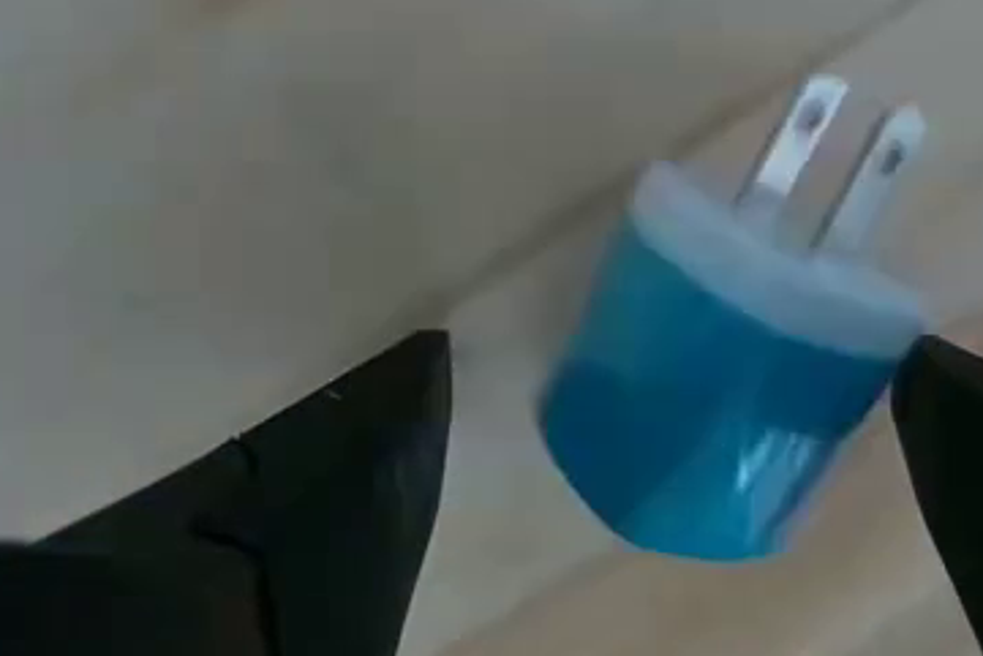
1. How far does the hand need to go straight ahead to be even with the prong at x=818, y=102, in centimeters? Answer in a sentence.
Measured along the approach axis, the fingertips are short of the prong at x=818, y=102 by 1.4 cm.
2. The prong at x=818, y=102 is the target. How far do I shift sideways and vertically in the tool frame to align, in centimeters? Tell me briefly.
Move the gripper 1.8 cm right and 3.0 cm up.
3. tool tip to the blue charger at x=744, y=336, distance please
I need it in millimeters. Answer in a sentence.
The blue charger at x=744, y=336 sits 15 mm from the gripper's fingertips.
